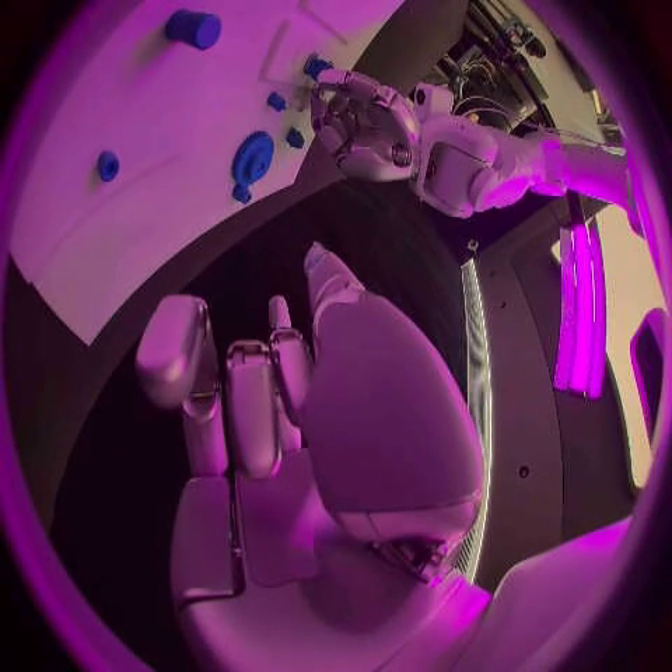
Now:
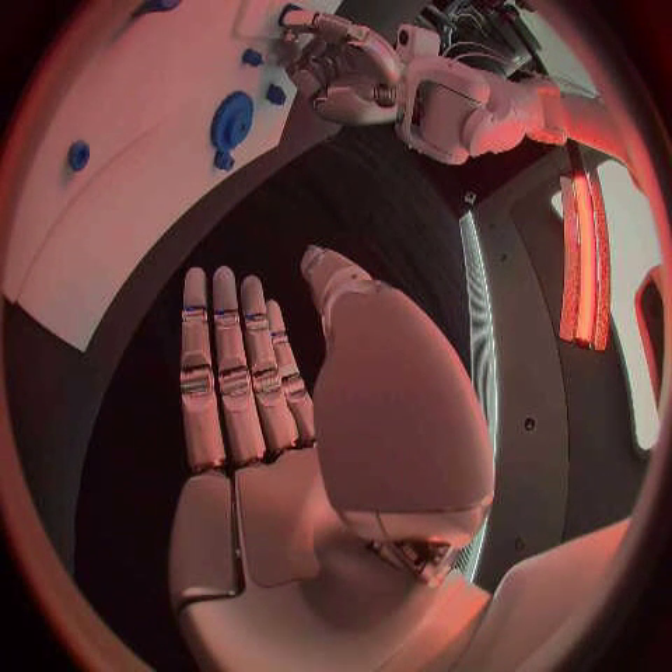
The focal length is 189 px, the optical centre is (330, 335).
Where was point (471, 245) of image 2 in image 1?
[471, 291]
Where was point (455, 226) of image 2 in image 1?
[457, 271]
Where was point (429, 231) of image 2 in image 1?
[431, 276]
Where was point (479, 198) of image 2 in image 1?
[481, 246]
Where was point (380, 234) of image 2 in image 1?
[383, 276]
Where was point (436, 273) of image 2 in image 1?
[436, 317]
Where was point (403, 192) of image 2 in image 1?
[408, 236]
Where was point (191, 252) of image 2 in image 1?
[199, 273]
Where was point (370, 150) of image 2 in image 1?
[379, 192]
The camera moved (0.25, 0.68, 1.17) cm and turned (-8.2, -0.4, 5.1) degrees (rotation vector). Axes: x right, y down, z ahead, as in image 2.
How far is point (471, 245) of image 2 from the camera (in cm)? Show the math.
In image 1: (471, 291)
Lens distortion: too large to triangulate
Depth by eye ~ 175.9 cm
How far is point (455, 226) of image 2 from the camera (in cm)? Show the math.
In image 1: (457, 271)
Lens distortion: too large to triangulate
Depth by eye ~ 197.7 cm
